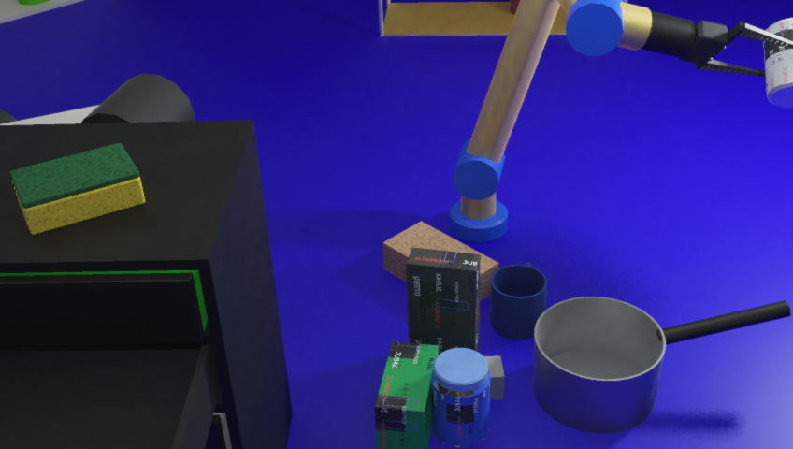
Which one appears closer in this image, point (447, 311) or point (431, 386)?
point (431, 386)

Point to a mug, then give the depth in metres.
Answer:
(517, 310), 1.359 metres

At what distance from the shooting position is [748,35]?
1.312m

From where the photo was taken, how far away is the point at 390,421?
1.183 meters

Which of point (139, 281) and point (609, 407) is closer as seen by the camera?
point (139, 281)

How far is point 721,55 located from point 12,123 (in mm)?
1620

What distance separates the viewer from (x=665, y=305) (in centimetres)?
144.5

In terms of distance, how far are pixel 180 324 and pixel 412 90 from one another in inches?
52.62

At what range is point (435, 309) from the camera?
50.62 inches

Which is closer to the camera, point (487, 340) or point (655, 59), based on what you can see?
point (487, 340)

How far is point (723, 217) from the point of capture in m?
1.639

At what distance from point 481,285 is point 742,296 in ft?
1.319

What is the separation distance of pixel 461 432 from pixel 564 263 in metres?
0.445

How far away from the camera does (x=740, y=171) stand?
1.765 meters

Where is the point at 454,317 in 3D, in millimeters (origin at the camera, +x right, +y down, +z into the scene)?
(79, 126, 1286)

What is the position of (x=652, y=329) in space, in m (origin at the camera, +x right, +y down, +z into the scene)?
(0.344, 0.142, 1.275)

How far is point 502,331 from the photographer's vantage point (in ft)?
4.567

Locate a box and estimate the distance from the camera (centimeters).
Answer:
[443, 298], 127.3 centimeters

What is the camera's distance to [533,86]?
6.890 feet
